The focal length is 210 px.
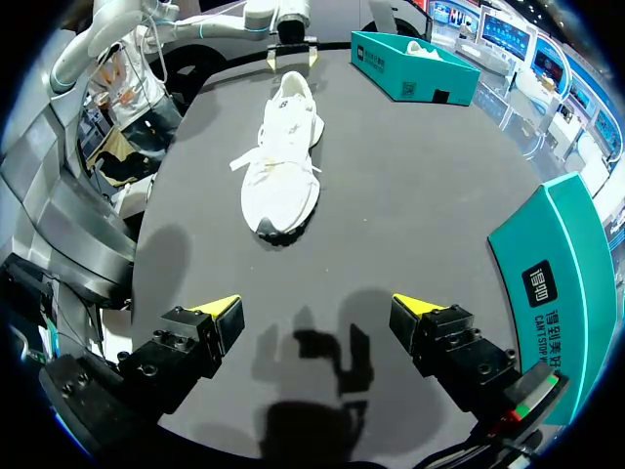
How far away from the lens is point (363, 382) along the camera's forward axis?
182mm

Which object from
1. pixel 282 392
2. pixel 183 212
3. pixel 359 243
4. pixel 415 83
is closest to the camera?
pixel 282 392

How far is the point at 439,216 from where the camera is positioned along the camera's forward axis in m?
0.275

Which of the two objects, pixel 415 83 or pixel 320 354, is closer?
pixel 320 354

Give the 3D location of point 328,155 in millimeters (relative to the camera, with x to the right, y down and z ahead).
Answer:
(24, -123, 350)

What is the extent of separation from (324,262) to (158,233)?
30.7cm

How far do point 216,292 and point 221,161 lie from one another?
0.845 ft

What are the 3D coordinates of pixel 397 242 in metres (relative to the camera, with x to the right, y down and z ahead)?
(0.112, 0.023, 0.262)

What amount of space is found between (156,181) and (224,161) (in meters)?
0.194

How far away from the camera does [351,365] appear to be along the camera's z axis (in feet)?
0.636

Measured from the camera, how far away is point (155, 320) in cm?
22.7

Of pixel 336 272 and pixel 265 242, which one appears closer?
pixel 336 272

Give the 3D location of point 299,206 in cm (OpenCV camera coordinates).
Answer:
(-1.8, -2.2, 24.3)

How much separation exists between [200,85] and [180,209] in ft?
8.630

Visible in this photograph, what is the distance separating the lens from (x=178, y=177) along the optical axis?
369mm

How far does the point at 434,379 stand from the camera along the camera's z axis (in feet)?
0.551

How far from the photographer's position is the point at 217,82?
2.132ft

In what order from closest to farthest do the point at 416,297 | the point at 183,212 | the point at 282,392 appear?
1. the point at 282,392
2. the point at 416,297
3. the point at 183,212

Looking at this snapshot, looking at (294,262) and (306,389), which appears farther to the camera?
(294,262)

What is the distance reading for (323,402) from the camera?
0.568 ft

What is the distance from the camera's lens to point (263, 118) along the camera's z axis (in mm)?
434

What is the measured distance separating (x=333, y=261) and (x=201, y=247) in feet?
0.652

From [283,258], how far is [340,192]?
12.9 cm
